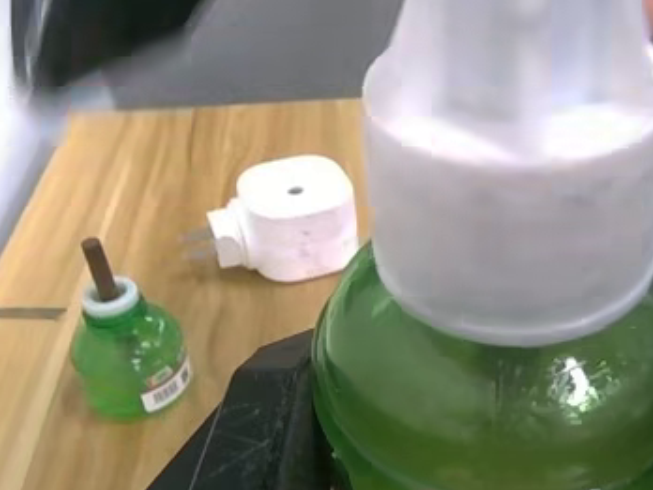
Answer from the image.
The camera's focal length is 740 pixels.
How distant is the mosquito repellent heater located at x=291, y=218 from the spot at pixel x=314, y=213?
Approx. 0.4 inches
How distant is the spot at pixel x=334, y=438 from the spot at pixel x=560, y=344?
Approx. 1.0 inches
How distant is the spot at pixel x=70, y=184 from the spot at pixel x=134, y=299?
Approx. 7.9 inches
